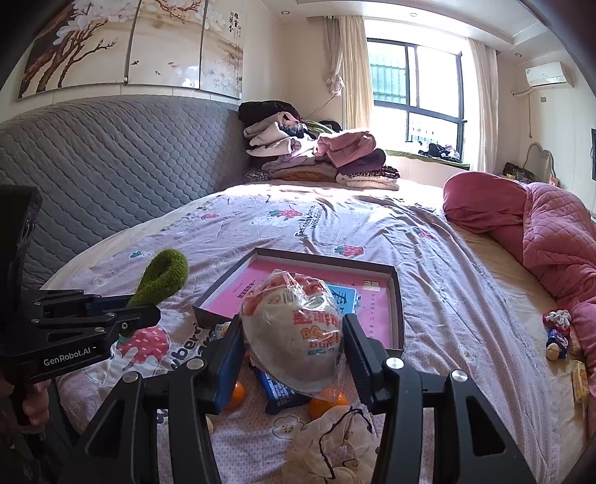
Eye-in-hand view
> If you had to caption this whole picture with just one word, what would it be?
Tidying
> Which has the lower depth value, the point at (132, 234) or the box at (398, 297)?
box at (398, 297)
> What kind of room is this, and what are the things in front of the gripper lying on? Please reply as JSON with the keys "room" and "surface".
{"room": "bedroom", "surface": "bed"}
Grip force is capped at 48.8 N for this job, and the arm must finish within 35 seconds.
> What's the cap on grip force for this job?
48.8 N
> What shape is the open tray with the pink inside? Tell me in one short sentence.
It is rectangular.
